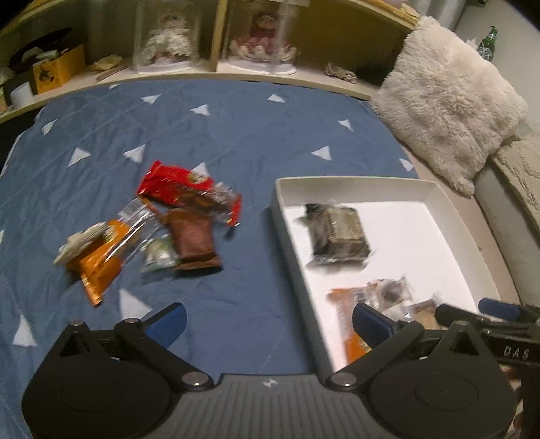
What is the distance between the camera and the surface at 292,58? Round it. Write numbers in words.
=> fifty-two centimetres
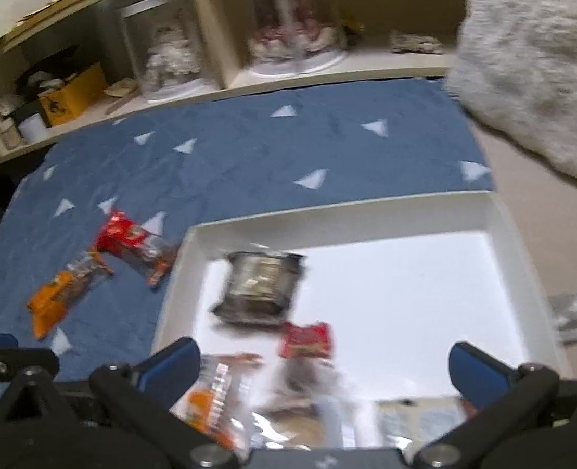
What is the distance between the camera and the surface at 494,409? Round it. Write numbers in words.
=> six centimetres
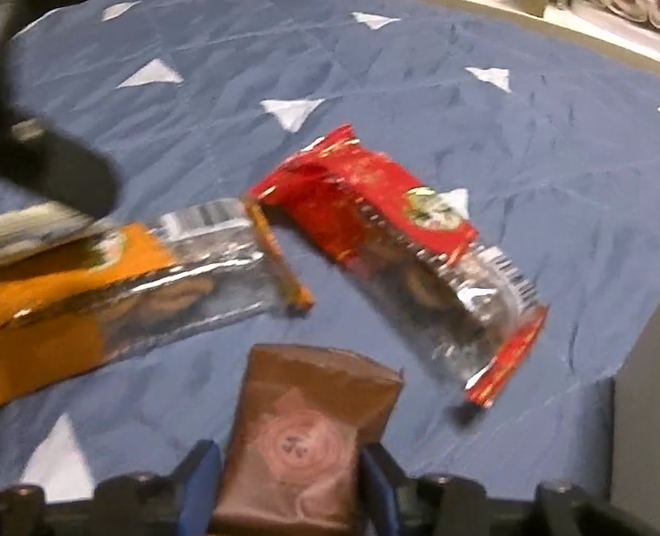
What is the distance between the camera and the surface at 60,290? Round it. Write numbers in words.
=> seventeen centimetres
